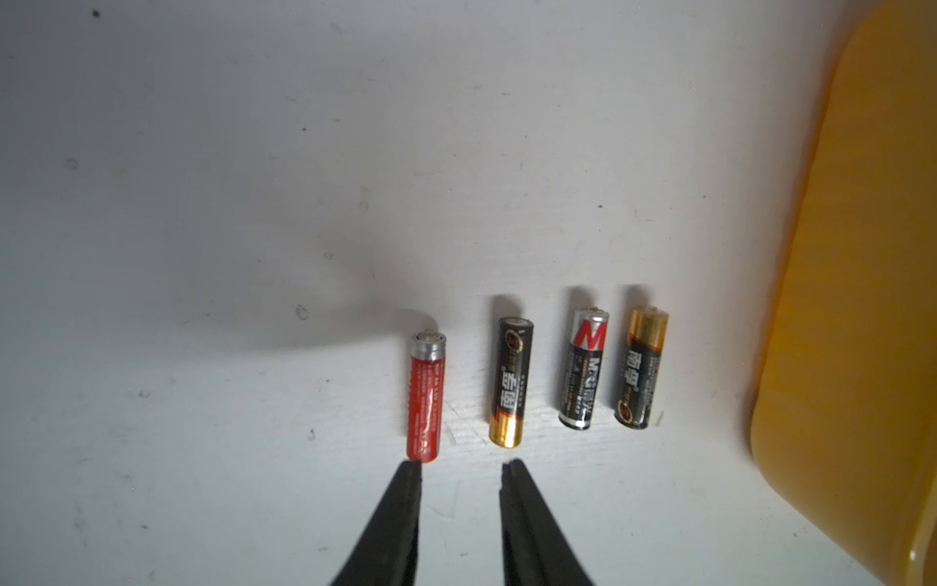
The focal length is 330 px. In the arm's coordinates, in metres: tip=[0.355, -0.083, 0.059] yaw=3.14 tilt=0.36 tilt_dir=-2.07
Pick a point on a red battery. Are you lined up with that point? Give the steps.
Red battery: at (427, 345)
Going straight down, the gripper lands at: (447, 405)
Error right in the image ≈ -0.008 m
Error up in the image ≈ 0.026 m
Image right, in the arm's axes = (cos(yaw), sin(yaw)) = (cos(3.14), sin(3.14)) = (-1.000, 0.002)
Image up, in the arm's axes = (-sin(yaw), cos(yaw)) = (-0.002, -1.000)
Move = error right · image right + error up · image up = -0.008 · (-1.000, 0.002) + 0.026 · (-0.002, -1.000) = (0.008, -0.026) m
Goal = tip + move = (0.355, -0.083) + (0.008, -0.026) = (0.363, -0.109) m
Length of the move = √(0.008² + (-0.026)²) = 0.027 m
Lined up (within 0.02 m)? 0.027 ≥ 0.02, so no
